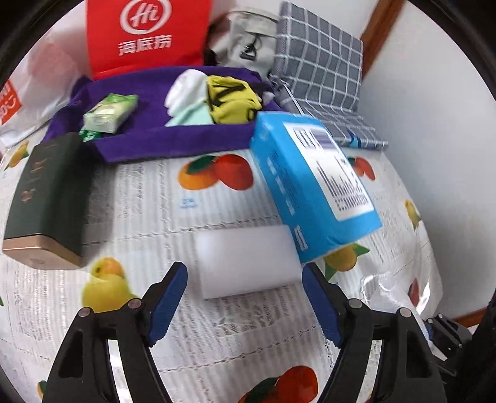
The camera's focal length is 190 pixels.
How much distance separates the camera from the yellow pouch? Report lengths in millimeters. Digits only. -> 213
Ignore everything else; how wide is the white foam block? Report lengths in millimeters. Digits only. -> 53
Tell me the actual length of the white foam block. Report lengths in millimeters. Digits only. -> 82
